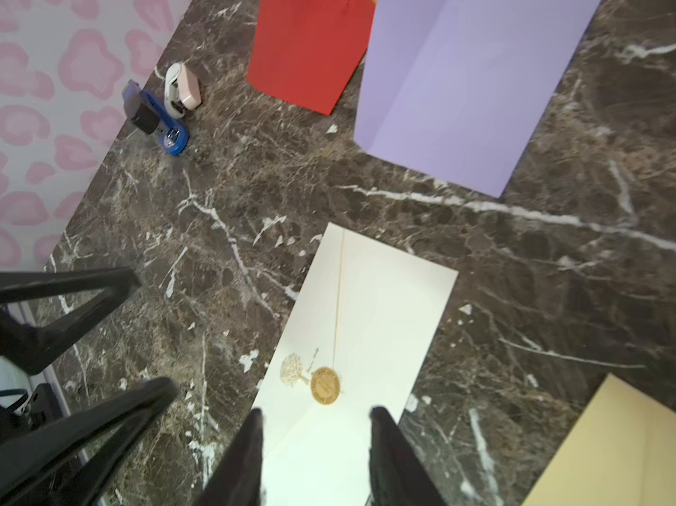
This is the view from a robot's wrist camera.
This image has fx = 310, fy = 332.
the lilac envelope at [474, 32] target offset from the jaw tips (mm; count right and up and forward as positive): [128, 121, 240]
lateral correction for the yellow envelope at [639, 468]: right
